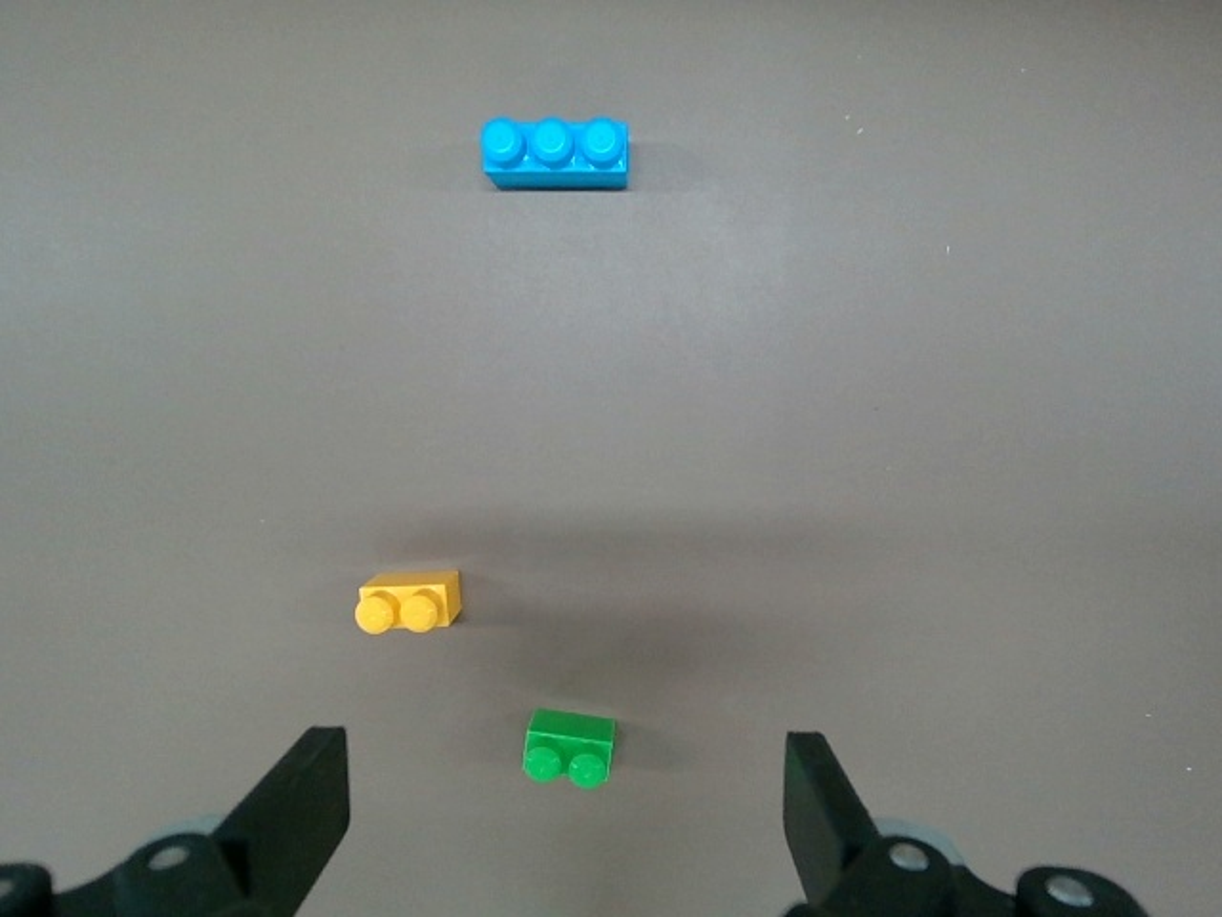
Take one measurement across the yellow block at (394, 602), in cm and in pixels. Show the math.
Actual span: about 6.9 cm
Endpoints: (357, 604), (458, 599)
Span in pixels = sqrt((458 - 357)^2 + (604 - 599)^2) = 101 px
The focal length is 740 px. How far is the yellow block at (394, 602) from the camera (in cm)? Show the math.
Depth = focal length * actual span / span in pixels = 740 * 6.9 / 101 = 50.6 cm
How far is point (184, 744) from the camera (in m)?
0.582
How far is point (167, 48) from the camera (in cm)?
51.2
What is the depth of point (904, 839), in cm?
10.8
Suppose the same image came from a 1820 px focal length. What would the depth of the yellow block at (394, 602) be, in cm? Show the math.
Depth = focal length * actual span / span in pixels = 1820 * 6.9 / 101 = 124.3 cm
